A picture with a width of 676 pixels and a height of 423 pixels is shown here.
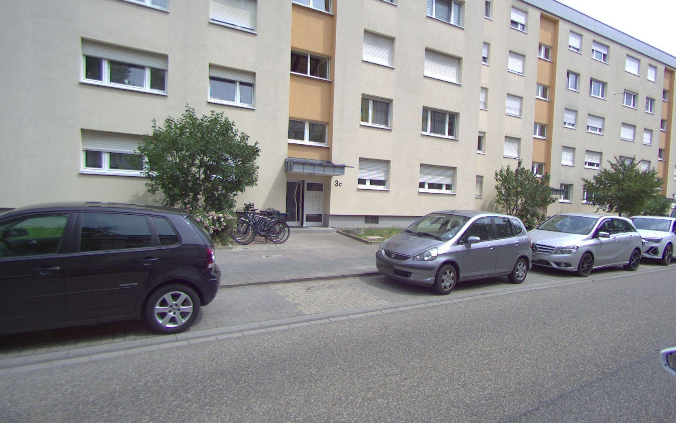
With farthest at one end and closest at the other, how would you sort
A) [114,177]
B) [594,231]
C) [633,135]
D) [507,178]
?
[633,135] → [507,178] → [114,177] → [594,231]

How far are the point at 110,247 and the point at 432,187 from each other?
52.9ft

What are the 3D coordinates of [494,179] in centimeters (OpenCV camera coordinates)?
(1041, -225, 2349)

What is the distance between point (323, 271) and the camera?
739 cm

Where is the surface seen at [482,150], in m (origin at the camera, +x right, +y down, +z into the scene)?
(9.33, -4.02, 22.82)

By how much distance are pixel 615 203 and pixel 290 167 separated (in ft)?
78.2

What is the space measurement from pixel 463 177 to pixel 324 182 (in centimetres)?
799

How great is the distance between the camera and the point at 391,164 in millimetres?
16551

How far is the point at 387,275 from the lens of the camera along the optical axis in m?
7.42

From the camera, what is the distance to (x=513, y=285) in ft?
23.9

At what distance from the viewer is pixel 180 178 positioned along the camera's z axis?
40.6 feet

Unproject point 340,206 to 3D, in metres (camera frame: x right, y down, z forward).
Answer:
(0.02, -0.33, 15.48)

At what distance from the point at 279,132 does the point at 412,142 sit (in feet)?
22.0

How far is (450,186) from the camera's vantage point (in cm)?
1862

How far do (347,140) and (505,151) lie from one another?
1417cm

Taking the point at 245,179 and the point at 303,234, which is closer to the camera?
the point at 245,179

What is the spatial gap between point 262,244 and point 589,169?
29372 millimetres

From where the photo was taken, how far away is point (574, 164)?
2750 cm

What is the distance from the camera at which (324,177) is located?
1560 centimetres

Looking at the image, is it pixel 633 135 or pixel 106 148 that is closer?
pixel 106 148

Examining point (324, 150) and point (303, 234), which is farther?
point (324, 150)

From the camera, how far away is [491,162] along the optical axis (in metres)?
23.3

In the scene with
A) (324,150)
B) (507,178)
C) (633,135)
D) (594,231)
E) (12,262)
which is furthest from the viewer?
(633,135)
